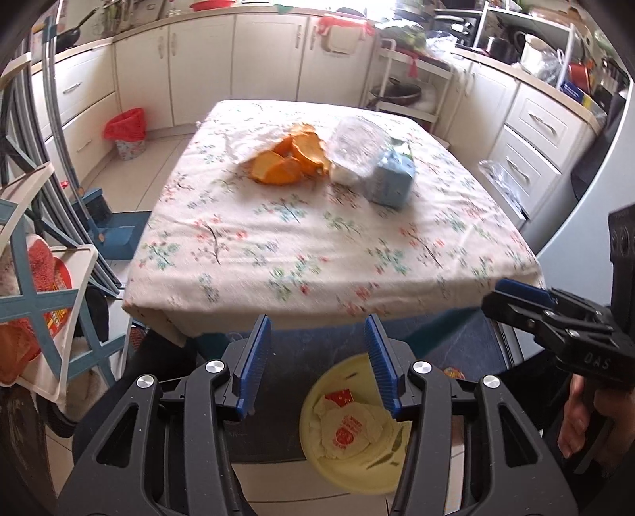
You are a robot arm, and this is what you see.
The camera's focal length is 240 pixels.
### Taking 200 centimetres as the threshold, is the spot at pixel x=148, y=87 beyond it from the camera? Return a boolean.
False

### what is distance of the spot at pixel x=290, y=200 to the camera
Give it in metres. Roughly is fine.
0.25 metres

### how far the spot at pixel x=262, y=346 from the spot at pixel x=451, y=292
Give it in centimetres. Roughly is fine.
19 centimetres

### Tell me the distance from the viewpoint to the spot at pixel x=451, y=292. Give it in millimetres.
207 millimetres

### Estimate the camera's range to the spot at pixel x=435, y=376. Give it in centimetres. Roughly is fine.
7 centimetres

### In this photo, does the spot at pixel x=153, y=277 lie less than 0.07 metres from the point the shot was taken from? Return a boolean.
False

